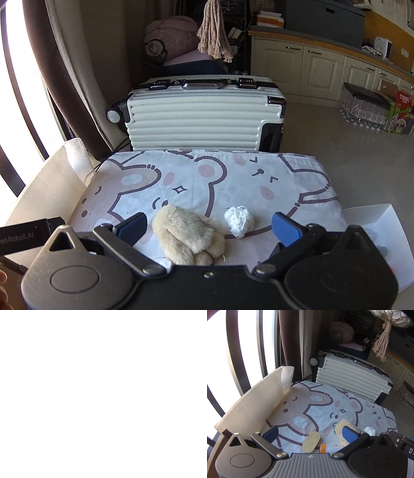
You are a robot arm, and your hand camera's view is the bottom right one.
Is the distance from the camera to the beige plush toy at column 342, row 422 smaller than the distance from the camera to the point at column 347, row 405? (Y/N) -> Y
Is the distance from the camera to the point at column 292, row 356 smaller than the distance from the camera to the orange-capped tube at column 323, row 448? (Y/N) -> N
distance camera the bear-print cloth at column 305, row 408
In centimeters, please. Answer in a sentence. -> In this image, the depth of the bear-print cloth at column 305, row 408 is roughly 47.4 cm.
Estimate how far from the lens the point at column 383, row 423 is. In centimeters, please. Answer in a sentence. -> The distance from the camera to the point at column 383, row 423 is 44.2 cm.
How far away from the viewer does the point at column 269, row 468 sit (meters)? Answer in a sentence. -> The distance from the camera to the point at column 269, row 468 is 0.049 m.
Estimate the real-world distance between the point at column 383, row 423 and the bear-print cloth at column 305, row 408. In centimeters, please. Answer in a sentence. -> The 3D distance between the point at column 383, row 423 and the bear-print cloth at column 305, row 408 comes to 44.3 cm.
